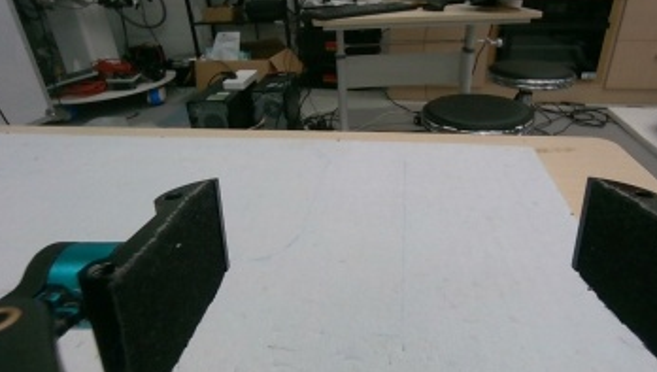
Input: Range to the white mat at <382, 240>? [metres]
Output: That's 0.277m.
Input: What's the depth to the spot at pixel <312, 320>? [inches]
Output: Around 8.6in.
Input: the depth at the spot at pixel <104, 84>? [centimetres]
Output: 277.3cm, roughly.
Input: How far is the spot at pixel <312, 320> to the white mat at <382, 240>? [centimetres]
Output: That's roughly 8.1cm.
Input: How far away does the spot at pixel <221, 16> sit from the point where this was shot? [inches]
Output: That's 120.2in.
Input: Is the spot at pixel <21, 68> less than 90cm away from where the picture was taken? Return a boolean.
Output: false
